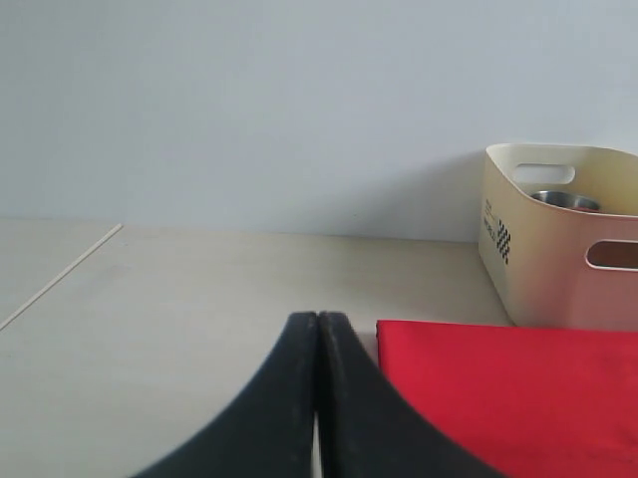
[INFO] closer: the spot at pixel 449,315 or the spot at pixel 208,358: spot at pixel 208,358
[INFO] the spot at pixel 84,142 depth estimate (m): 0.67
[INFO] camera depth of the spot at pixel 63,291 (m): 0.55
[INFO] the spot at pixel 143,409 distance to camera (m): 0.39
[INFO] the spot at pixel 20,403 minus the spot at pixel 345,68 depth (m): -0.20
